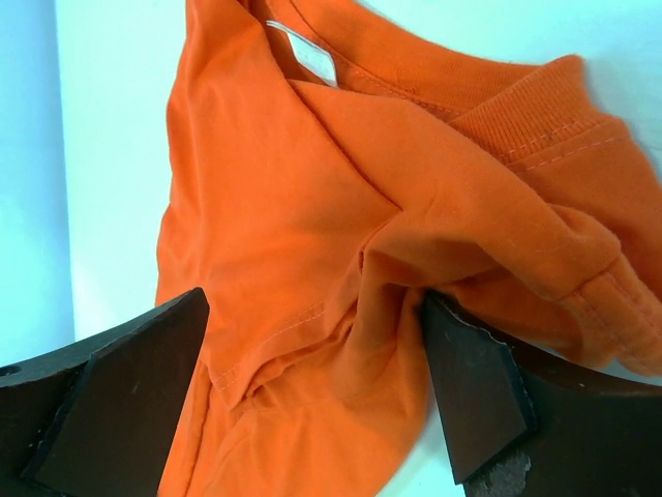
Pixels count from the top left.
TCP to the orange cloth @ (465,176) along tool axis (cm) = 1.2
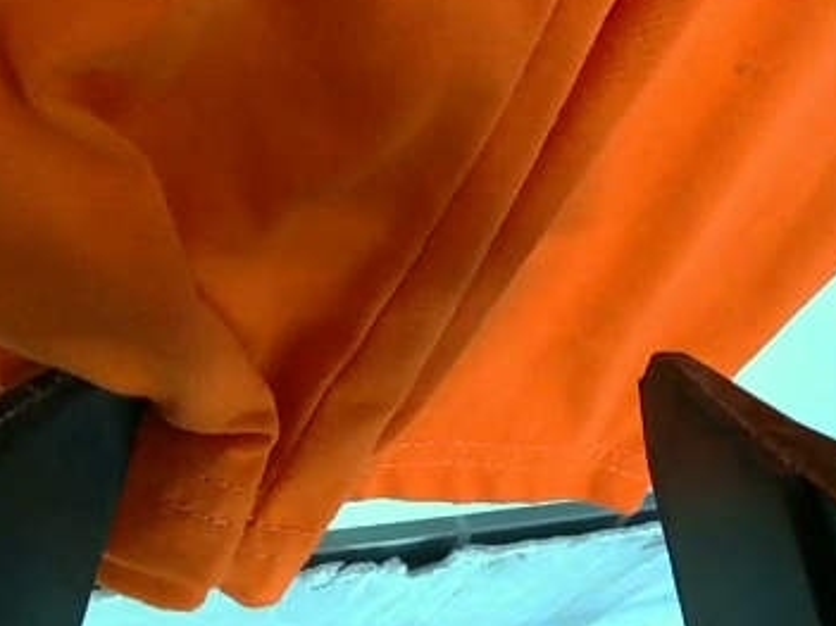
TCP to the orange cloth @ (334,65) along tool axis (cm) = 1.3
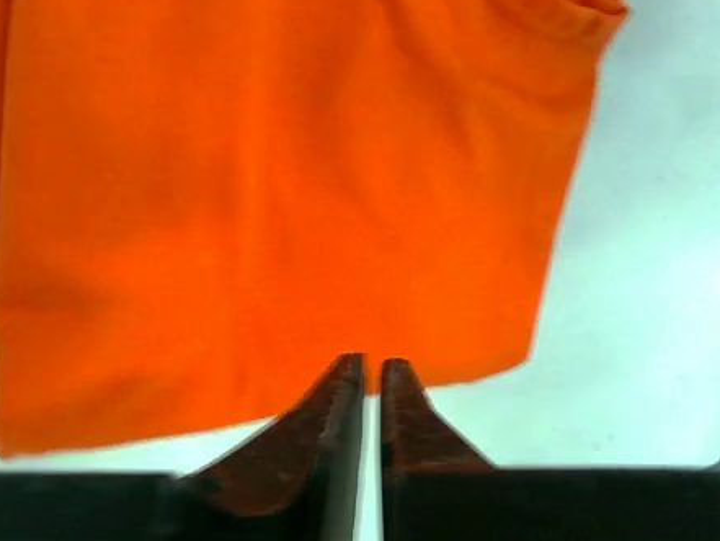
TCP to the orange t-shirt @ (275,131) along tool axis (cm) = 7.3
